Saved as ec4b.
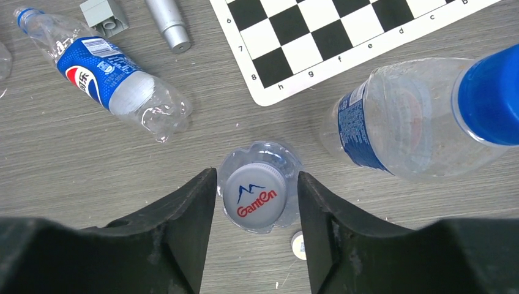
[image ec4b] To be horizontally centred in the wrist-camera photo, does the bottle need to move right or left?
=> right
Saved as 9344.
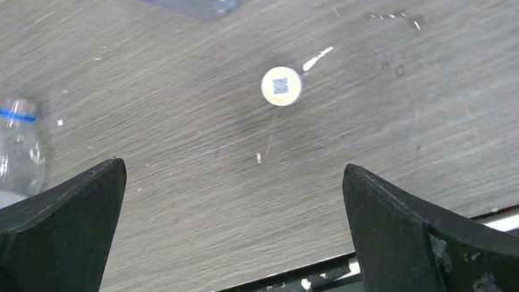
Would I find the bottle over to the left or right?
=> left
